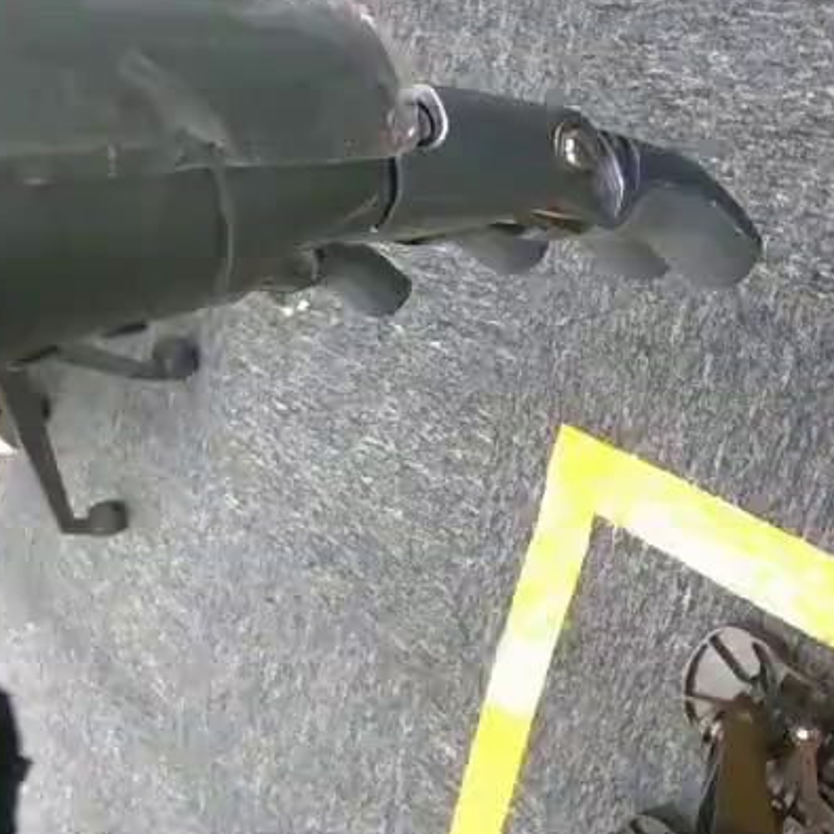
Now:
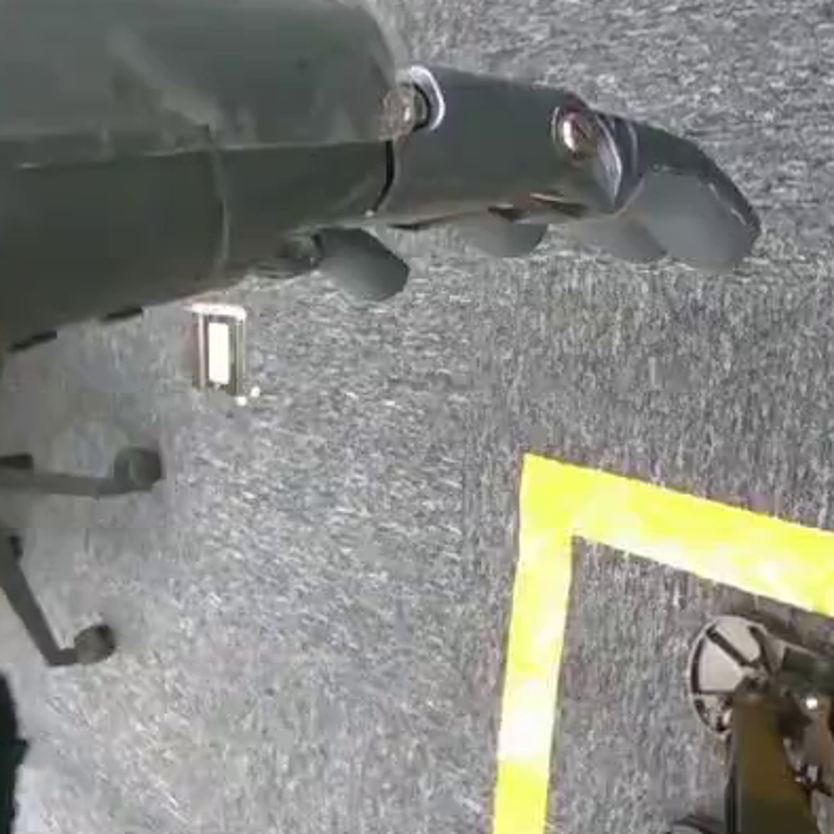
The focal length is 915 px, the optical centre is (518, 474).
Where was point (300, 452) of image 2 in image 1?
[338, 375]
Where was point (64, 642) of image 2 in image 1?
[78, 511]
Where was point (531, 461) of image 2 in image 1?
[566, 432]
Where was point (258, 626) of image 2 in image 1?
[269, 534]
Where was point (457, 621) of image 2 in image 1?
[465, 572]
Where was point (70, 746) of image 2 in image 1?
[71, 609]
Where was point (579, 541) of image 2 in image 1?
[600, 521]
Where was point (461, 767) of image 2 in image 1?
[443, 712]
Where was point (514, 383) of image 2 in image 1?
[564, 350]
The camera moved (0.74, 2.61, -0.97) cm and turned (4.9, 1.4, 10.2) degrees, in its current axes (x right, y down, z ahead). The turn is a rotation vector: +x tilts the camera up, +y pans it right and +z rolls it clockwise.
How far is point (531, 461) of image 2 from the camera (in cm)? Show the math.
Match in image 1: (566, 432)
Lens distortion: small
With the camera's turn undone = (566, 432) rotated by (-4.9, -1.4, -10.2) degrees = (542, 504)
Parallax in y = 504 - 461 = 43 px
Pixels from centre = 504 - 474 = 30 px
Depth = (focal length × move down - pixels from centre × move ahead) / parallax = (915 × 2.61 - 30 × (-0.97)) / 43 = (2388.15 - (-29.1)) / 43 = 2417.25 / 43 = 56.2 cm
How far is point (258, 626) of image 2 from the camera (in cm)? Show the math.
Match in image 1: (269, 534)
Lens distortion: small
With the camera's turn undone = (269, 534) rotated by (-4.9, -1.4, -10.2) degrees = (264, 660)
Parallax in y = 660 - 626 = 34 px
Pixels from centre = 660 - 474 = 186 px
Depth = (focal length × move down - pixels from centre × move ahead) / parallax = (915 × 2.61 - 186 × (-0.97)) / 34 = (2388.15 - (-180.42)) / 34 = 2568.57 / 34 = 75.5 cm
